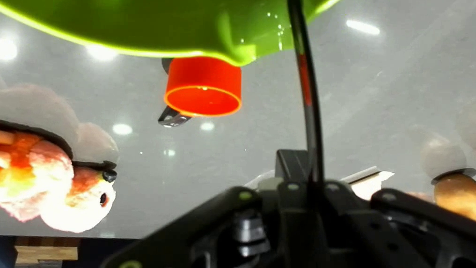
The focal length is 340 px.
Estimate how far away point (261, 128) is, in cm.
39.1
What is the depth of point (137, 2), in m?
0.169
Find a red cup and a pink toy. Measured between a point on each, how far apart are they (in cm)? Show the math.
Red cup: pixel (205, 85), depth ≈ 25.0 cm
Pink toy: pixel (45, 174), depth ≈ 35.3 cm
Offset in the image plane ≈ 18.9 cm
Depth offset = 35.3 - 25.0 = 10.3 cm
Straight-line distance = √(offset in the image plane² + depth offset²) = √(18.9² + 10.3²) = 21.5 cm
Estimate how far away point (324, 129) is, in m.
0.405
